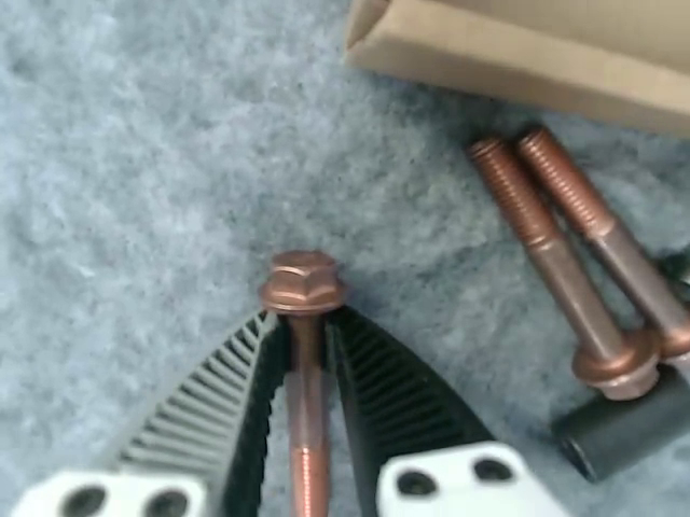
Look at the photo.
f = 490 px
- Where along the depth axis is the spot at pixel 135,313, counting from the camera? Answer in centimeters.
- Approximately 13 centimeters
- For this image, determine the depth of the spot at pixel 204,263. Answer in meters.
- Approximately 0.13 meters
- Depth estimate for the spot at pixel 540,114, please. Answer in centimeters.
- Approximately 13 centimeters
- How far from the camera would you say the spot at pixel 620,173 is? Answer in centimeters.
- Approximately 13 centimeters
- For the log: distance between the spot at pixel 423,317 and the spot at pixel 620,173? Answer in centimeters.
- Approximately 6 centimeters
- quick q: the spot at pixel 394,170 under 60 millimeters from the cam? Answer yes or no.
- No
